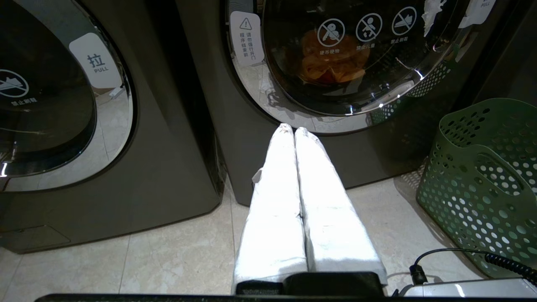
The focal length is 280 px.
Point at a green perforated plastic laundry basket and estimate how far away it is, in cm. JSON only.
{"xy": [478, 187], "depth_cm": 61.4}
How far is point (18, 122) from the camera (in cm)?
54.2
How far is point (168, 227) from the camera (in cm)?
90.5
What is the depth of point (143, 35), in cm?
49.0
